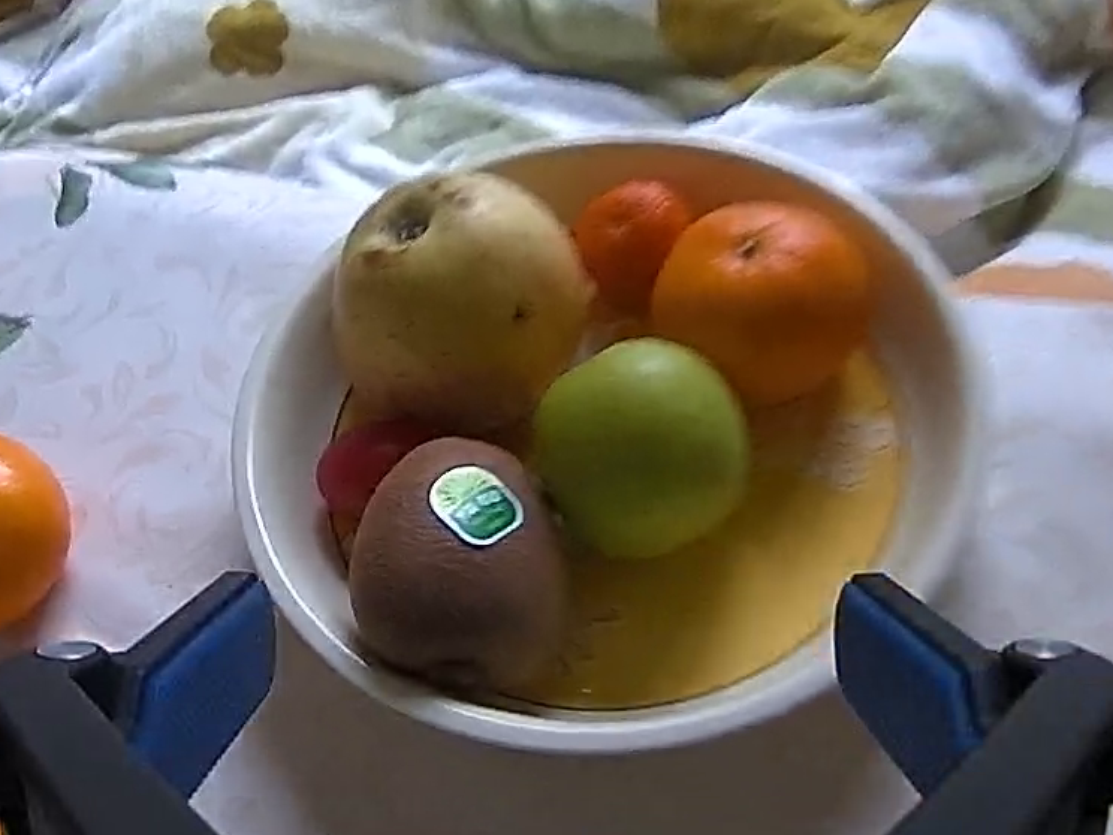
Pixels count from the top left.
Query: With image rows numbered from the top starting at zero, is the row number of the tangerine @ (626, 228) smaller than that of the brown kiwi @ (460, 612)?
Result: yes
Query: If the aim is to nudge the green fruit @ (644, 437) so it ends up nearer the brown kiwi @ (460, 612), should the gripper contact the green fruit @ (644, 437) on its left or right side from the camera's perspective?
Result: right
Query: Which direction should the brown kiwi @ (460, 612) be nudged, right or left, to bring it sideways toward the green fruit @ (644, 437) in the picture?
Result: right
